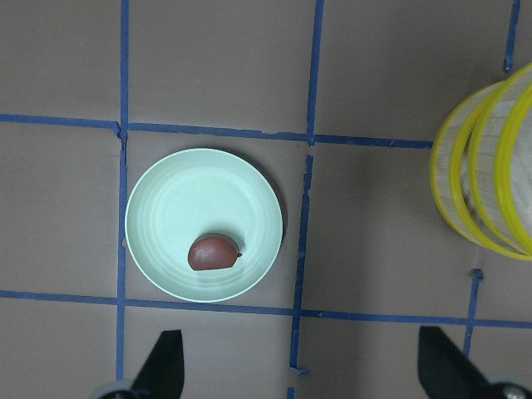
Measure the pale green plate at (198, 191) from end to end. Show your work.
True size ≈ 20.0 cm
Edge pixels: (125, 225), (282, 225)
Size in the image = 282 - 125 = 157 px
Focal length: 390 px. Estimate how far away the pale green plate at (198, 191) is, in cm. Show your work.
Depth = focal length × true size / size in the image = 390 × 20.0 / 157 = 49.7 cm
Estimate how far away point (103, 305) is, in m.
0.53
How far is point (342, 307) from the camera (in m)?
0.54
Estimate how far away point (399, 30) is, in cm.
48.7
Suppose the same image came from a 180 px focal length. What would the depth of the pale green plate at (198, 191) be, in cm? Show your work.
Depth = focal length × true size / size in the image = 180 × 20.0 / 157 = 22.9 cm
